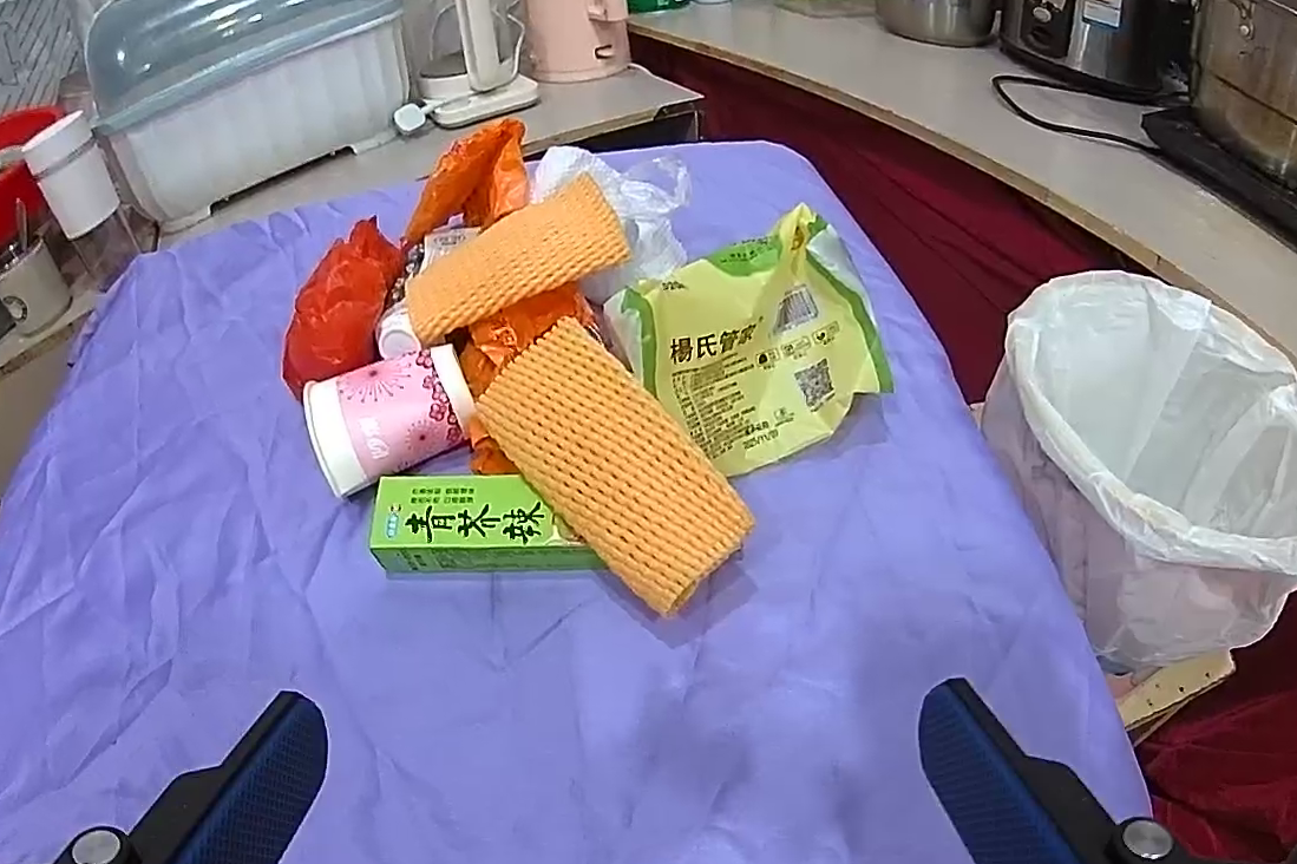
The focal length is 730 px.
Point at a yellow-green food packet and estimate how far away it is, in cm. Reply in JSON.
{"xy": [764, 353], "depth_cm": 36.9}
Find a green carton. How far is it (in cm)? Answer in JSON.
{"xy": [457, 524], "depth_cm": 32.3}
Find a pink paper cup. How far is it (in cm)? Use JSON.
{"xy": [380, 424], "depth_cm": 35.1}
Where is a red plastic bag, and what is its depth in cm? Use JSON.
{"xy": [333, 306], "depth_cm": 38.7}
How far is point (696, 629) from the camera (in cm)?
31.1
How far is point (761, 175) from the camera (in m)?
0.597
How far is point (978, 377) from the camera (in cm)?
78.7
